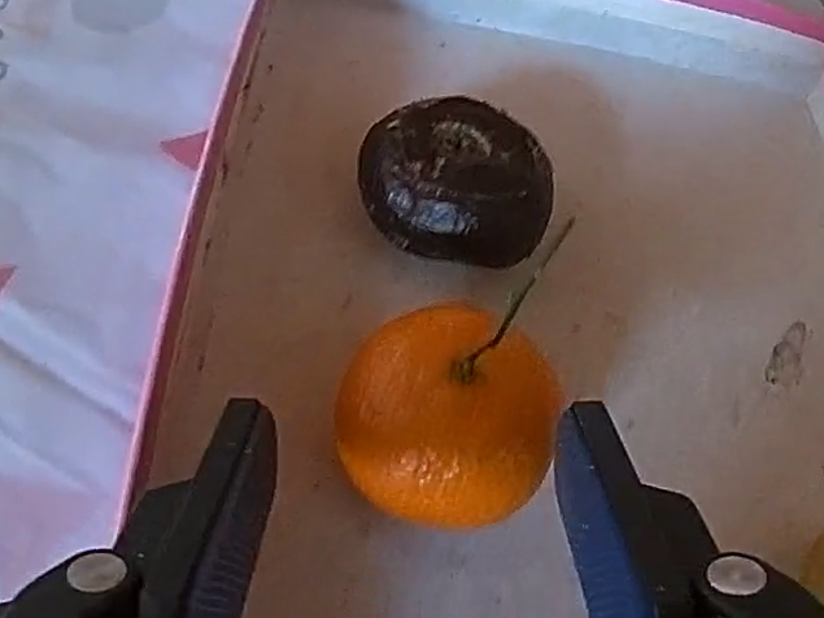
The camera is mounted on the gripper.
**Turn the image upside down: which of the tangerine at 450,444 or the dark fruit at 457,181 would now appear higher?**
the tangerine

**If the items were numbered upward starting from the bottom of the picture, which of the dark fruit at 457,181 or the tangerine at 450,444 gets the larger number?**
the dark fruit

